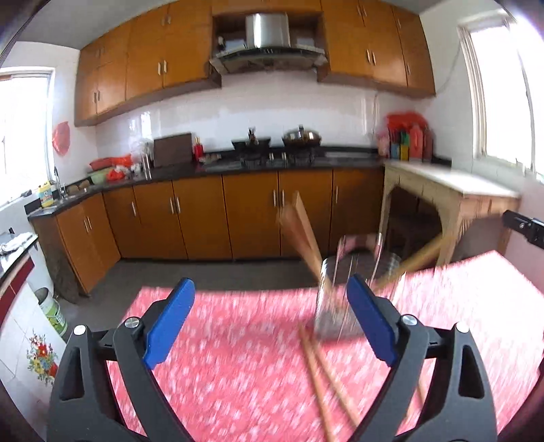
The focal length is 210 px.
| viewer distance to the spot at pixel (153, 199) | 1.38 m. |
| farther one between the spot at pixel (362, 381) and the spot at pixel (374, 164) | The spot at pixel (374, 164). |
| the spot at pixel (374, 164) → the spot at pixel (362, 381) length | 1.45 m. |
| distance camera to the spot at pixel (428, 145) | 1.41 m. |
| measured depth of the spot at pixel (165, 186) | 1.35 m. |
